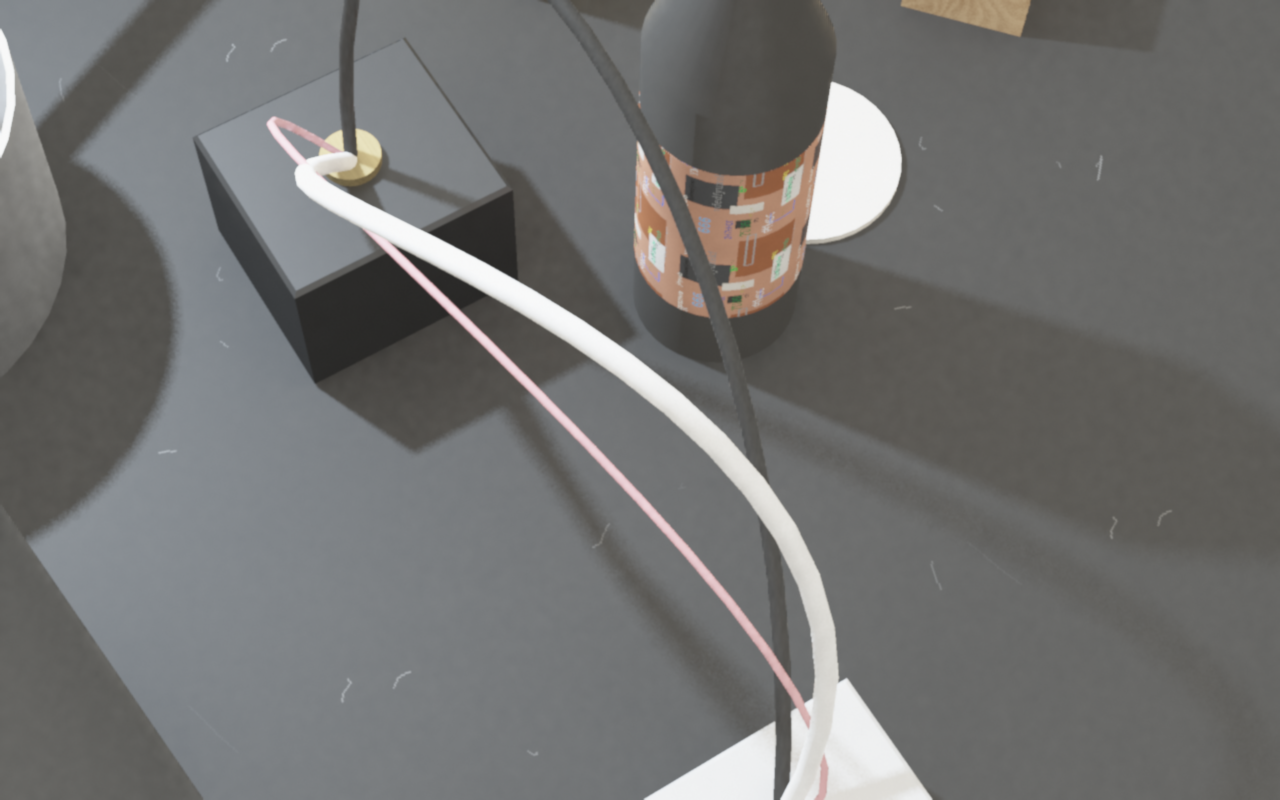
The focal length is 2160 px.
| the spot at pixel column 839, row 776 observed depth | 830 mm |
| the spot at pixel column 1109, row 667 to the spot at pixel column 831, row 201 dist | 256 mm |
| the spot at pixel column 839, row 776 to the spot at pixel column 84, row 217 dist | 447 mm |
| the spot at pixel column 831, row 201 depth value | 1018 mm |
